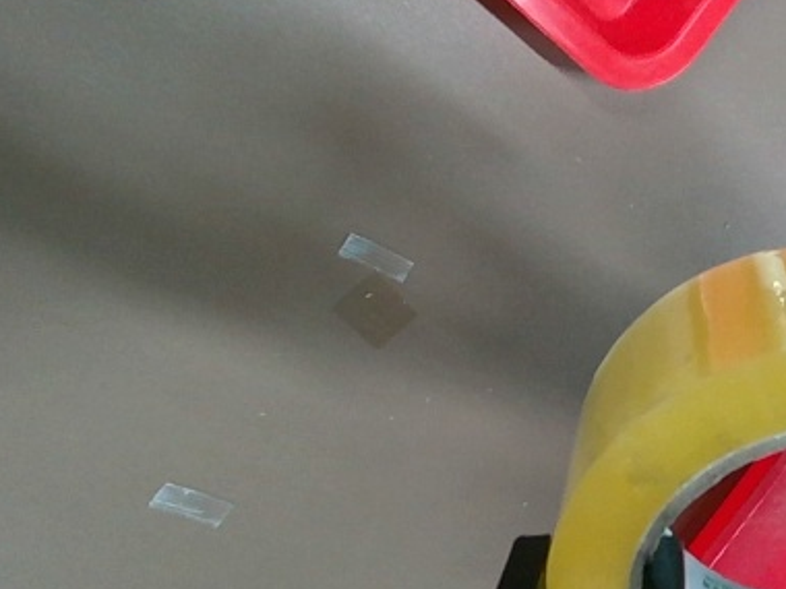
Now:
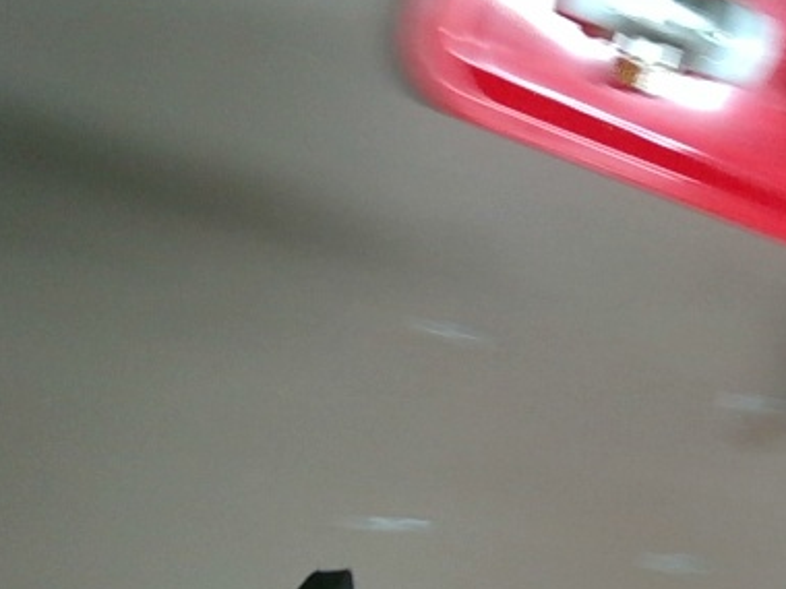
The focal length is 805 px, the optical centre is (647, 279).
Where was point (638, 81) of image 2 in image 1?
out of view
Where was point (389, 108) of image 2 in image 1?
out of view
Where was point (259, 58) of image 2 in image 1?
out of view
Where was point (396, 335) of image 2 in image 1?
out of view
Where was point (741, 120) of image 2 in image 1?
out of view
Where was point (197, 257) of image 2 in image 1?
out of view
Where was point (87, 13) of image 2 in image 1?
out of view
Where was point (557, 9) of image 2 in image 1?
out of view
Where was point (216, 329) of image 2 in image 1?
out of view
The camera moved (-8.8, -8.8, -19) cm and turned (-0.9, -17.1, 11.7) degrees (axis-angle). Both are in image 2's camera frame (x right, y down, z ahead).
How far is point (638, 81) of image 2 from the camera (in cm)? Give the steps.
In image 1: out of view, so can't triangulate
Depth ≈ 41.5 cm
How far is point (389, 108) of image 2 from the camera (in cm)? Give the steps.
In image 1: out of view, so can't triangulate
Depth ≈ 39.9 cm
